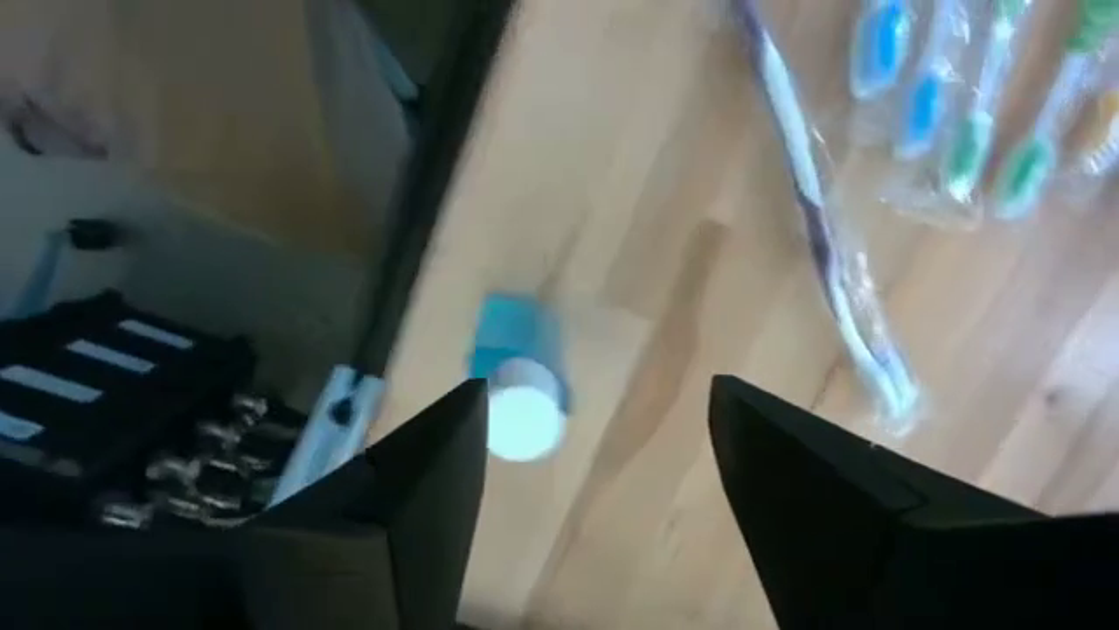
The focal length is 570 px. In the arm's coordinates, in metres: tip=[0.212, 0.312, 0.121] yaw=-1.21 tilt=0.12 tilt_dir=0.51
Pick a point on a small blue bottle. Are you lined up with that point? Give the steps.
Small blue bottle: pixel (516, 380)
Going straight down, the gripper lands at: (587, 281)
Error right in the image ≈ -0.022 m
Error up in the image ≈ -0.010 m
Image right, in the arm's axes = (cos(yaw), sin(yaw)) = (cos(-1.21), sin(-1.21)) = (0.353, -0.936)
Image up, in the arm's axes = (-sin(yaw), cos(yaw)) = (0.936, 0.353)
Move = error right × image right + error up × image up = -0.022 × (0.353, -0.936) + (-0.010) × (0.936, 0.353) = (-0.017, 0.017) m
New position = tip + move = (0.212, 0.312) + (-0.017, 0.017) = (0.195, 0.329) m
Length of the move = √((-0.017)² + 0.017²) = 0.024 m
Lined up (within 0.02 m)? 0.024 ≥ 0.02, so no
